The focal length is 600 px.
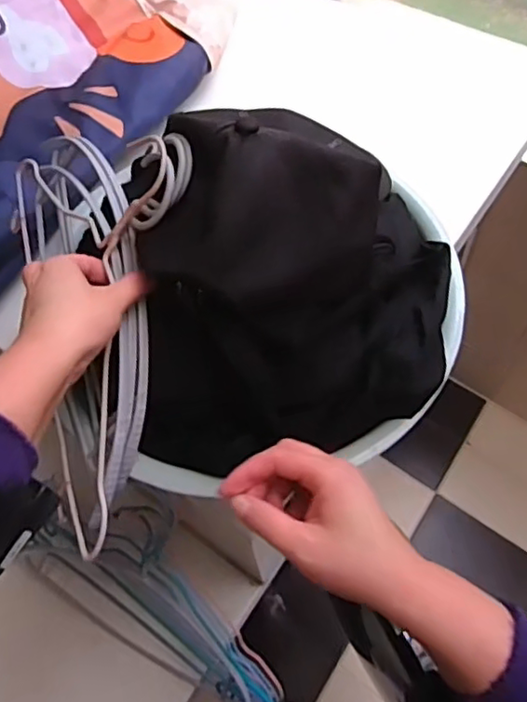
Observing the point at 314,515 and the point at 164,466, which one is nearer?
the point at 314,515

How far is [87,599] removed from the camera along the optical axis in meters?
0.80

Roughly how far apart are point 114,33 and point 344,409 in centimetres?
71.1

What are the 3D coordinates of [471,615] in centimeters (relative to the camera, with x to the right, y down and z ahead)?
(12.4, 15.5, 37.2)

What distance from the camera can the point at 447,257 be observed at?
0.54 m

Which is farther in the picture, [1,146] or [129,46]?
[129,46]

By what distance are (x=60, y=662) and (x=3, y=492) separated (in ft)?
1.79

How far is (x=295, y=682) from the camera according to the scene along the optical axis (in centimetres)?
135.7

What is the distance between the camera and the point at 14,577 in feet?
2.56

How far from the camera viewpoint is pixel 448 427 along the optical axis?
1.60m

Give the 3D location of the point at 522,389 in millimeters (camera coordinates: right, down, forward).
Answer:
(651, 90, 1509)

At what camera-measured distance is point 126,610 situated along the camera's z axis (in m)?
0.80

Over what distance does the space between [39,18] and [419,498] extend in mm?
1297

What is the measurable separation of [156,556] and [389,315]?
41.6cm

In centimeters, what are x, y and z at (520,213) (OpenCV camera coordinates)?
(48.4, -26.1, 109.6)

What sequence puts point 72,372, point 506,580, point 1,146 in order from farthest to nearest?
point 506,580, point 1,146, point 72,372

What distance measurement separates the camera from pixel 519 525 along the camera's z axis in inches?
58.34

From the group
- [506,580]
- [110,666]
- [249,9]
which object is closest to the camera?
[110,666]

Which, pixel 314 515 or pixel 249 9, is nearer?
pixel 314 515

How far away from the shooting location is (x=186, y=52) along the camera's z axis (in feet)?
2.72

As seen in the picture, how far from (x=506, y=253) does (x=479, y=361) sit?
1.248 feet

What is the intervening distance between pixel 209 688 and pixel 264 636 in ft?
2.14

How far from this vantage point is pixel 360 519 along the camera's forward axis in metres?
0.39
